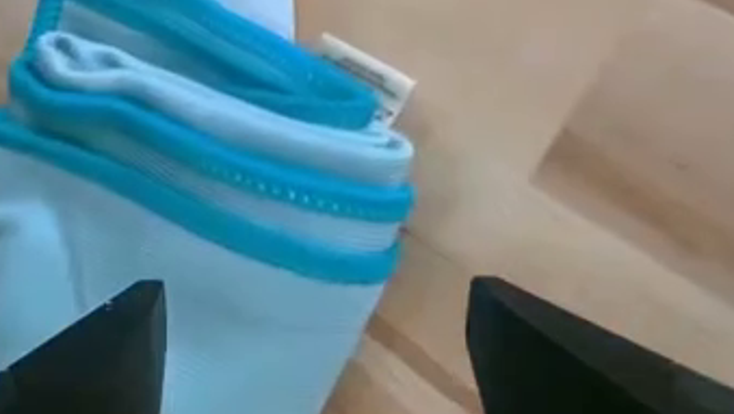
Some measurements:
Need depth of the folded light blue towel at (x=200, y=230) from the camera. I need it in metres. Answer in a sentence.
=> The camera is separated from the folded light blue towel at (x=200, y=230) by 0.14 metres.
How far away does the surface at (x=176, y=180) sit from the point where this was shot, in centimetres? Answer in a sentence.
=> The surface at (x=176, y=180) is at a depth of 14 centimetres.
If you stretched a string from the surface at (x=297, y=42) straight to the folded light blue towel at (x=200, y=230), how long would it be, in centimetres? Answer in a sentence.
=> The folded light blue towel at (x=200, y=230) lies at a distance from the surface at (x=297, y=42) of about 5 centimetres.
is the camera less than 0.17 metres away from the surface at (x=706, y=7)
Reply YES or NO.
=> YES.
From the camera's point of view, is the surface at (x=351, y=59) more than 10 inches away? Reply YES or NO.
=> NO.
